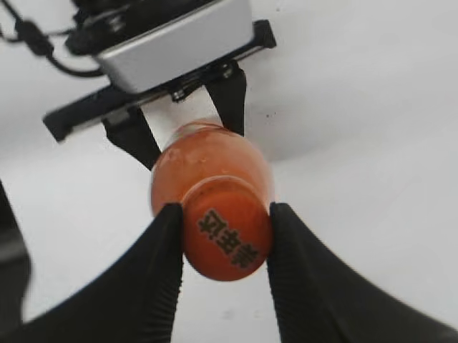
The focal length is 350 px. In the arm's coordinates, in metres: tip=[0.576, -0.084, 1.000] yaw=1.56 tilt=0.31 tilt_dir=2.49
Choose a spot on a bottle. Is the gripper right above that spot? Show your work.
Bottle: at (223, 217)
Spot straight below the gripper: (227, 232)
Offset right in the image: about -0.003 m
Offset up in the image: about 0.009 m
Image right, in the arm's axes = (cos(yaw), sin(yaw)) = (cos(1.56), sin(1.56)) = (0.011, 1.000)
Image up, in the arm's axes = (-sin(yaw), cos(yaw)) = (-1.000, 0.011)
Move = offset right * image right + offset up * image up = -0.003 * (0.011, 1.000) + 0.009 * (-1.000, 0.011) = (-0.009, -0.003) m
Target = tip + move = (0.576, -0.084) + (-0.009, -0.003) = (0.567, -0.087) m
Distance to move = sqrt((-0.009)^2 + (-0.003)^2) = 0.009 m
Lined up (within 0.02 m)? 0.009 < 0.02, so yes
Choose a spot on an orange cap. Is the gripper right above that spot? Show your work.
Orange cap: at (227, 235)
Spot straight below the gripper: (227, 232)
Offset right in the image: about -0.002 m
Offset up in the image: about 0.004 m
Image right, in the arm's axes = (cos(yaw), sin(yaw)) = (cos(1.56), sin(1.56)) = (0.011, 1.000)
Image up, in the arm's axes = (-sin(yaw), cos(yaw)) = (-1.000, 0.011)
Move = offset right * image right + offset up * image up = -0.002 * (0.011, 1.000) + 0.004 * (-1.000, 0.011) = (-0.004, -0.002) m
Target = tip + move = (0.576, -0.084) + (-0.004, -0.002) = (0.572, -0.086) m
Distance to move = sqrt((-0.004)^2 + (-0.002)^2) = 0.004 m
Lined up (within 0.02 m)? 0.004 < 0.02, so yes
